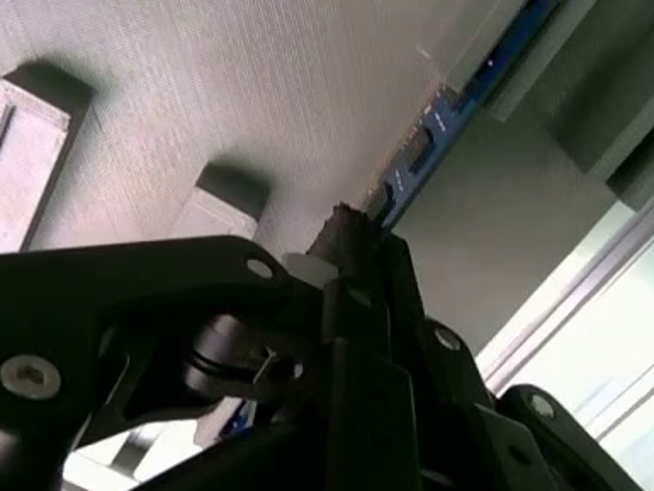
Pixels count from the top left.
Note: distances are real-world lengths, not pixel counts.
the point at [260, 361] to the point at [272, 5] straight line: 0.079 m
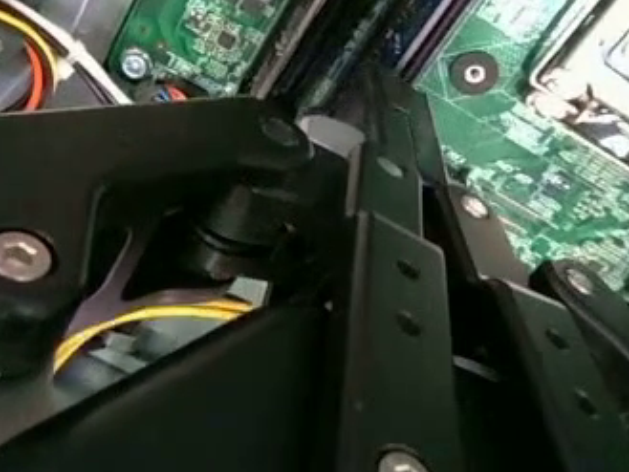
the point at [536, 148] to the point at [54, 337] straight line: 0.149 m
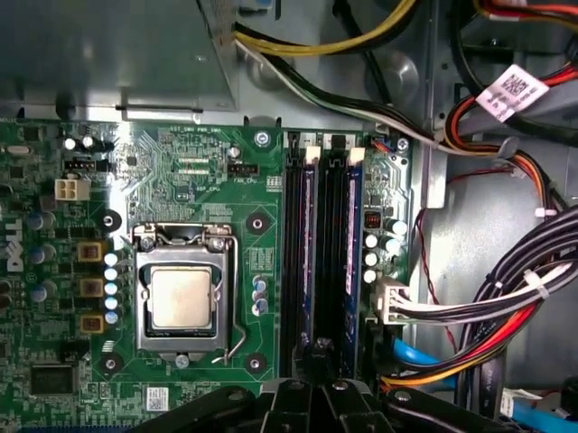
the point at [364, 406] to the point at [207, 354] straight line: 0.118 m
